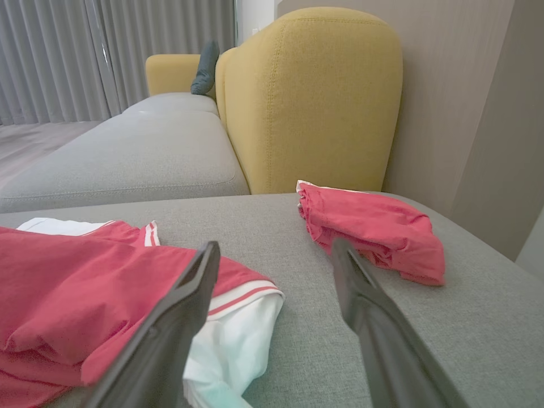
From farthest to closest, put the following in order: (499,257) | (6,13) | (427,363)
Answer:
(6,13) > (499,257) > (427,363)

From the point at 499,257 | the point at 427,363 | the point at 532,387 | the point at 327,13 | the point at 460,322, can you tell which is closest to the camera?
the point at 427,363

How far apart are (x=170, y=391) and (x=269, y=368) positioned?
148 mm

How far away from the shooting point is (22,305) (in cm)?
17.6

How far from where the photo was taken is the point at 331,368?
19.3 cm

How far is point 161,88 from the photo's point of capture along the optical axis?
8.761 ft

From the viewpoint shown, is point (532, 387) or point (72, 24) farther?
point (72, 24)

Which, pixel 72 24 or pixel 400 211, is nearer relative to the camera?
pixel 400 211

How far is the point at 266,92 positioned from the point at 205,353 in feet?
1.659

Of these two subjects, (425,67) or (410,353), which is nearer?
(410,353)

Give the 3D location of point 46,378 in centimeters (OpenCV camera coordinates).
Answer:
(-13.8, 10.6, 15.7)

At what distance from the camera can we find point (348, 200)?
33.2 cm

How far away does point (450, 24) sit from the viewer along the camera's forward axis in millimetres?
501

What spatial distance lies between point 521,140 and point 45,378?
0.700 m

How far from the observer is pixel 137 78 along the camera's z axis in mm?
3383

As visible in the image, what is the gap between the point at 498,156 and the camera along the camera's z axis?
48.3 cm

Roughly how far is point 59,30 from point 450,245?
413.4 cm

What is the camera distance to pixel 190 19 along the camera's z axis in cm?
326.7

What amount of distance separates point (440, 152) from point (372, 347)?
0.567m

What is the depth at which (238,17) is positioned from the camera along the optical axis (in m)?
3.083

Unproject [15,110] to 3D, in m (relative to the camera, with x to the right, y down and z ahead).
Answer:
(-2.984, -1.087, 3.217)

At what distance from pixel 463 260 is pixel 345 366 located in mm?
224

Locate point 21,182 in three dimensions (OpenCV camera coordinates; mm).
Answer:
(-549, -47, 601)
